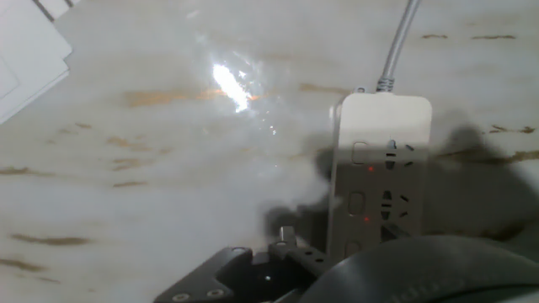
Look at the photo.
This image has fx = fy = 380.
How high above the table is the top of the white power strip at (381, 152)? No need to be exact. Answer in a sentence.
Measured up from the table, the highest point of the white power strip at (381, 152) is at 29mm.

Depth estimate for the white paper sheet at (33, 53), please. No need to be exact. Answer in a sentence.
The z-distance from the camera to the white paper sheet at (33, 53) is 328mm.

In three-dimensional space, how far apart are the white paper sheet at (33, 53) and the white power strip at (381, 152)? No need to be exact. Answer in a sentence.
The white paper sheet at (33, 53) and the white power strip at (381, 152) are 307mm apart.

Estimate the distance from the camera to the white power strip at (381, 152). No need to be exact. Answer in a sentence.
From where the picture was taken, the white power strip at (381, 152) is about 312mm away.

